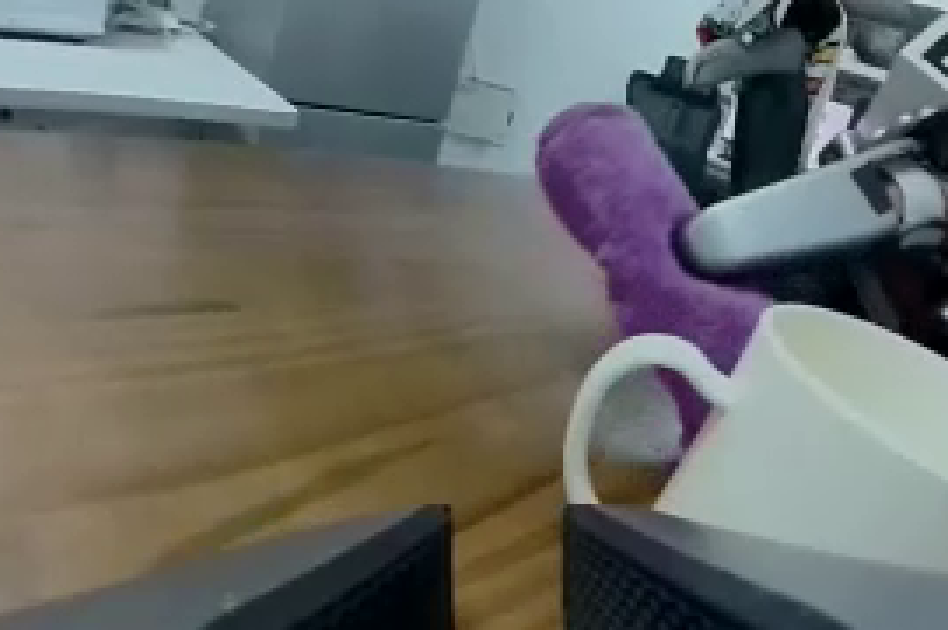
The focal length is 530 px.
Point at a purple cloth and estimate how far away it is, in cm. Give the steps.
Pixel: (613, 187)
Edge pixels: (604, 270), (695, 206)
Apparent span = √((695 - 604)² + (270 - 206)²) = 111 px
Actual span ≈ 4.2 cm
Distance from the camera = focal length × actual span / apparent span = 530 × 4.2 / 111 = 20.1 cm
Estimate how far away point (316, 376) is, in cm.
20.1
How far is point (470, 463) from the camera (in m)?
0.18
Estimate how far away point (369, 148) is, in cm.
127.1
